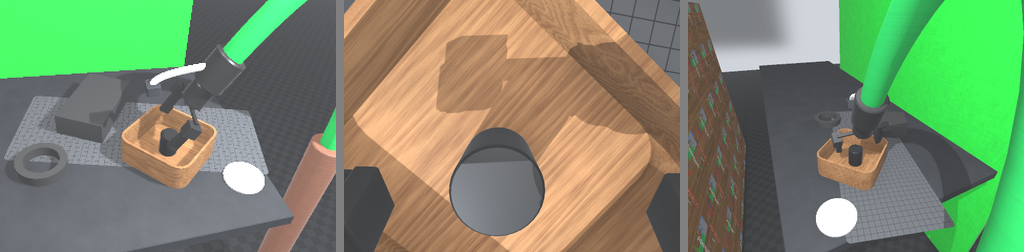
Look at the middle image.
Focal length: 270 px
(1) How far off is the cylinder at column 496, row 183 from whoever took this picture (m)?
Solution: About 0.12 meters.
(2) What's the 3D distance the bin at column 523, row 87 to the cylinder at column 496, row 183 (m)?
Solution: About 0.07 meters.
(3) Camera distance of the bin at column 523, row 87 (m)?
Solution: About 0.17 meters.
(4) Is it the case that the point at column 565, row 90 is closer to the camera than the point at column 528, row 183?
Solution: No.
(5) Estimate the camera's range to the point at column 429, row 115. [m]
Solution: About 0.17 meters.
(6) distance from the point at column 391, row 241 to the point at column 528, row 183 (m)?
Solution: About 0.11 meters.
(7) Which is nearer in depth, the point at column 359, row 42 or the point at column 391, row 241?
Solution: The point at column 359, row 42.
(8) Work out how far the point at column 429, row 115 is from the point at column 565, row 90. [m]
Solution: About 0.09 meters.
